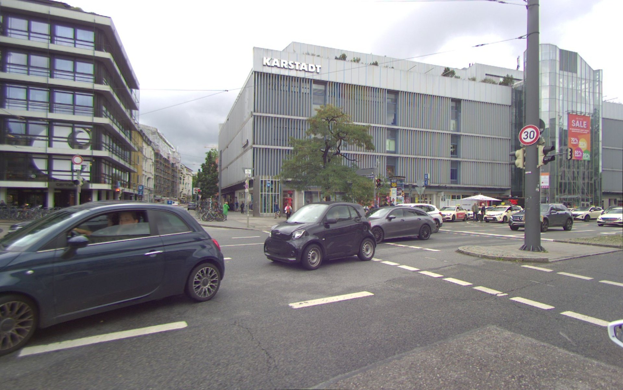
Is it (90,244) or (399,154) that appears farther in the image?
(399,154)

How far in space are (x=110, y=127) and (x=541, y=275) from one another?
4375 centimetres

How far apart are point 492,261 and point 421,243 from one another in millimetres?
3879

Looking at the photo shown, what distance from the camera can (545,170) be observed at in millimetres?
48883

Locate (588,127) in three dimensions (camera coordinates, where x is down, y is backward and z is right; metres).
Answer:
(-10.77, -51.53, 44.36)

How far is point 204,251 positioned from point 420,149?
47.7 meters

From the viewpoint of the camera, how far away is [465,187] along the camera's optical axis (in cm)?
5183

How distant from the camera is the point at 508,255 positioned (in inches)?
328

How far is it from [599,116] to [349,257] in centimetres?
7558

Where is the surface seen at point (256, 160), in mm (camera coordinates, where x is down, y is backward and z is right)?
(-4501, -41011, -7330)

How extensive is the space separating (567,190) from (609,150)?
20.1 meters

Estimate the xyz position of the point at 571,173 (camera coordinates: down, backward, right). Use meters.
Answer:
(-3.62, -50.54, 40.73)

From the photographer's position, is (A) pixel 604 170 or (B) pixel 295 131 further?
(A) pixel 604 170

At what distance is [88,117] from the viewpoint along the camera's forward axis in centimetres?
3541

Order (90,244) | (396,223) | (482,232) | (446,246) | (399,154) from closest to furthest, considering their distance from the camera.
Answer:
(90,244) → (446,246) → (396,223) → (482,232) → (399,154)

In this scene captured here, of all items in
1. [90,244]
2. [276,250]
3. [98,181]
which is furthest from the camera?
[98,181]

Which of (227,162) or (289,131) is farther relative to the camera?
(227,162)

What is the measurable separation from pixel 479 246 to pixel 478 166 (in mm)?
47312

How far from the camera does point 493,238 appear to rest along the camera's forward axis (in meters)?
13.7

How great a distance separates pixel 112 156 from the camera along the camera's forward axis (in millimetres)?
39034

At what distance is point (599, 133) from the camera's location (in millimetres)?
60319

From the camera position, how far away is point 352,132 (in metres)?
25.6

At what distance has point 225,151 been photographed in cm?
6518
